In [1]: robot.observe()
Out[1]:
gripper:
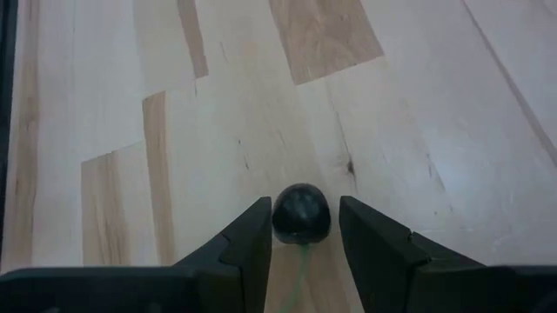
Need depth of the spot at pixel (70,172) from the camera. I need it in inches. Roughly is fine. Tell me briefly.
It's 6 inches away.

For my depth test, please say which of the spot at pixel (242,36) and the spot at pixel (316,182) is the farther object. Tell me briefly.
It would be the spot at pixel (242,36).

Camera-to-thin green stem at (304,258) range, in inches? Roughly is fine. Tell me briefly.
5 inches from the camera.

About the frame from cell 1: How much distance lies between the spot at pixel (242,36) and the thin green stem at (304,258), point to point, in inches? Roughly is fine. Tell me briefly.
Just about 5 inches.

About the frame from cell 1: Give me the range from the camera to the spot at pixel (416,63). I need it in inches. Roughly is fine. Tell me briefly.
Depth: 5 inches.

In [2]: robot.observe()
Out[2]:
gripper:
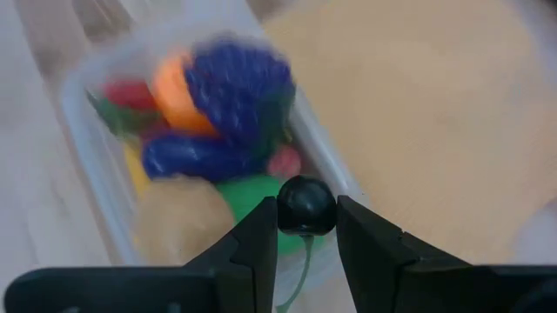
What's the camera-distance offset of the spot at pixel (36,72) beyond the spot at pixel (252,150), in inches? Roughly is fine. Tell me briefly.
The spot at pixel (36,72) is farther by 3 inches.

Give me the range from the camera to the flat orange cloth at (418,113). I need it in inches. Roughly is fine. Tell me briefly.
Estimated at 7 inches.

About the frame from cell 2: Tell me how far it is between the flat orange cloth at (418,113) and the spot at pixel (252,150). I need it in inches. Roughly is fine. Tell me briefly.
4 inches or so.

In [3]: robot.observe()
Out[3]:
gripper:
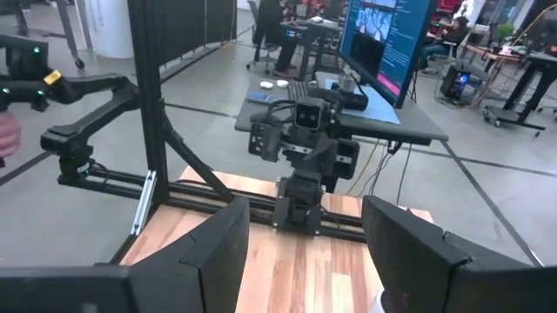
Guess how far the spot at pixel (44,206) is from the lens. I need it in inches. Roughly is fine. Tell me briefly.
Approximately 69 inches.

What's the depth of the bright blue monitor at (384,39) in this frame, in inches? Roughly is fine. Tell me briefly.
Looks like 37 inches.

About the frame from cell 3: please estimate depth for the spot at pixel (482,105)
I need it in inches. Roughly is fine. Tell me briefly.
Estimated at 197 inches.

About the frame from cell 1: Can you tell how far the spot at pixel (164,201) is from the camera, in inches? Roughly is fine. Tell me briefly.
Close to 6 inches.

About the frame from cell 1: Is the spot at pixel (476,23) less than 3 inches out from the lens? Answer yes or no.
no

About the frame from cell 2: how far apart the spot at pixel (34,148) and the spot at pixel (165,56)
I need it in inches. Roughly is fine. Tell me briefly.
About 5 inches, straight-line.

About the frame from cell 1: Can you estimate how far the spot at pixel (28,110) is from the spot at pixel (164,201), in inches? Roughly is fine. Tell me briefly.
Best guess: 5 inches.

